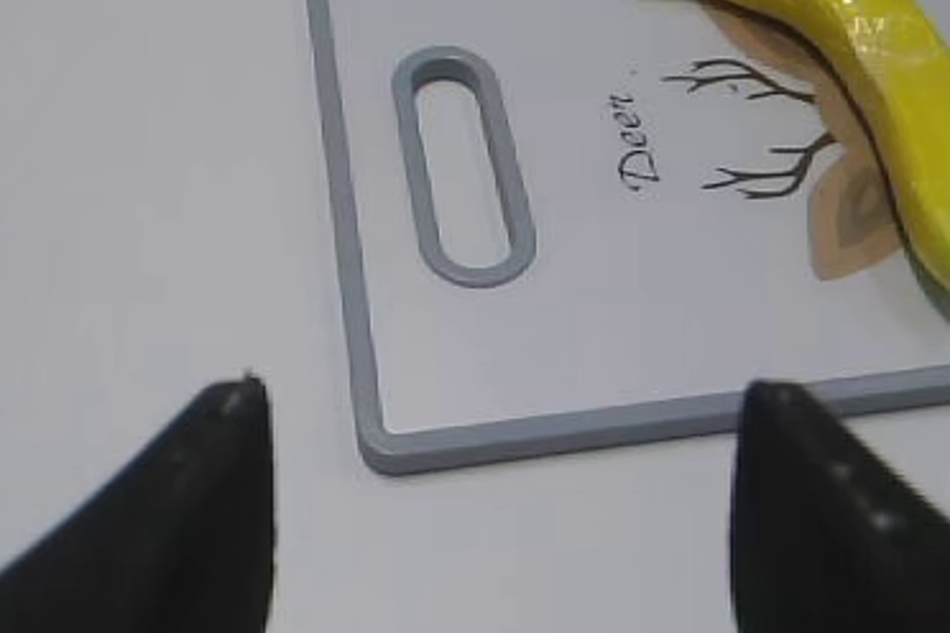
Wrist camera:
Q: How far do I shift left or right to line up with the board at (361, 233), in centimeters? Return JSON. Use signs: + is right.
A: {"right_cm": -4.4}
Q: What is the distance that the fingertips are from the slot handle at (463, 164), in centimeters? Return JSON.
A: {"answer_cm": 33.0}
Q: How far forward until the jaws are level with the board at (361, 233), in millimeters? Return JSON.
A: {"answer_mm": 284}
